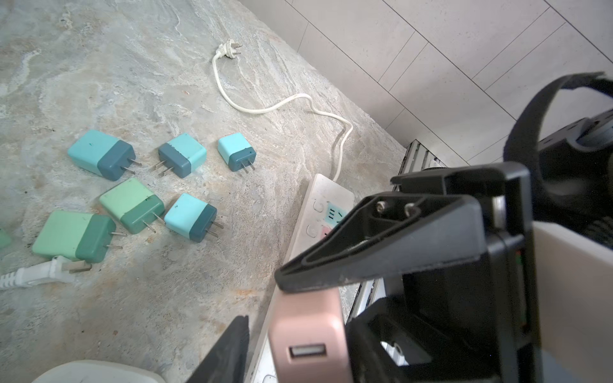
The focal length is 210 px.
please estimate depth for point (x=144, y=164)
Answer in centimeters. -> It's 28.3 centimeters away.
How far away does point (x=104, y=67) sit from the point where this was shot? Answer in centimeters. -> It's about 32.1 centimeters away.
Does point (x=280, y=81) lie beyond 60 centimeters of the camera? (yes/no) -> no
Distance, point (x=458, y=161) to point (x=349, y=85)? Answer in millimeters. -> I'd say 360 millimeters.
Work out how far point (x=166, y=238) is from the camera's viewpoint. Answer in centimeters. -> Point (x=166, y=238) sits about 25.6 centimeters away.
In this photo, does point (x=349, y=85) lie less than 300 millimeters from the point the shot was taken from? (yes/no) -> no
